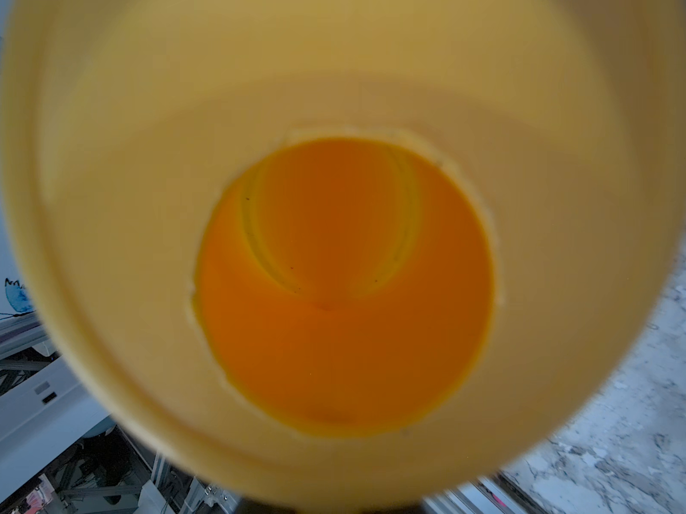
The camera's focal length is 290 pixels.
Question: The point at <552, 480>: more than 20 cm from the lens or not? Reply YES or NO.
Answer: YES

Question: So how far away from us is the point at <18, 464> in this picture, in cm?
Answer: 19.0 cm

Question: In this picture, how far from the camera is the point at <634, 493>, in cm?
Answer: 25.9 cm

